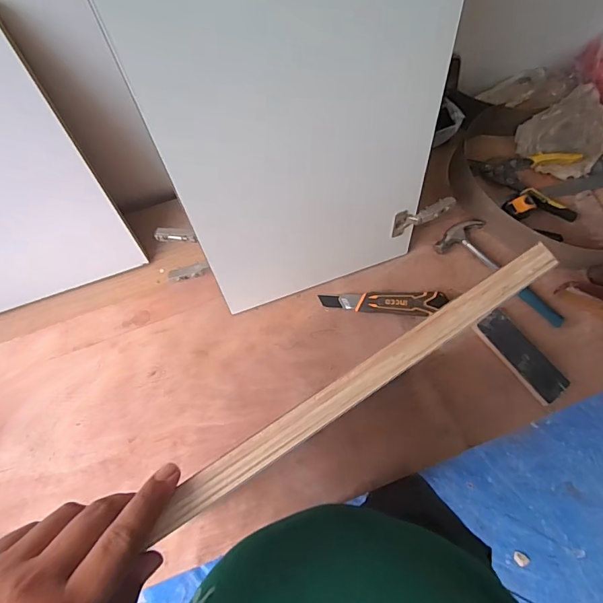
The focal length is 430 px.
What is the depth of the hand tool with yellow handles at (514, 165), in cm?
84.5
